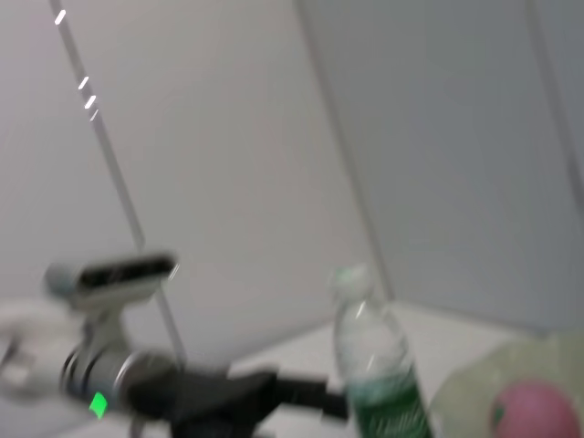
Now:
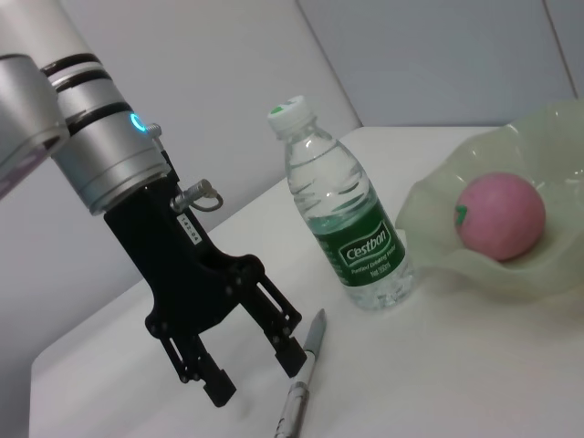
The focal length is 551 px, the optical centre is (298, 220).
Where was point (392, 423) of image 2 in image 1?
out of view
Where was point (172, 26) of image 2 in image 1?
[242, 174]
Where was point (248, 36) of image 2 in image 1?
[307, 196]
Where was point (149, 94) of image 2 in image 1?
[206, 227]
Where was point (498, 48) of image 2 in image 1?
[542, 260]
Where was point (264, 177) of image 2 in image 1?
[291, 327]
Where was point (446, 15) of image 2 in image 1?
[496, 220]
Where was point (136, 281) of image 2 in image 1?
hidden
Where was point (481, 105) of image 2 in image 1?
[518, 308]
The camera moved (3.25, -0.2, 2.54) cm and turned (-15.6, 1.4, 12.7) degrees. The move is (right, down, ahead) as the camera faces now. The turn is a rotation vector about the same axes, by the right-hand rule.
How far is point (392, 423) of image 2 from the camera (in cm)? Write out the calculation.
In image 1: out of view, so can't triangulate
Depth by eye ≈ 34.4 cm
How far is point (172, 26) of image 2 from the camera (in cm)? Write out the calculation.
In image 1: (242, 174)
Lens distortion: small
Corrected for the turn = (242, 174) rotated by (15.6, -1.4, -12.7) degrees = (198, 33)
Shift in x = 198 − 172 = 26 px
Pixels from centre = 198 − 298 = -100 px
Depth = (focal length × move right − pixels from centre × move ahead) / shift = (551 × 3.25 − (-100) × 2.54) / 26 = (1790.75 − (-254)) / 26 = 2044.75 / 26 = 78.6 cm
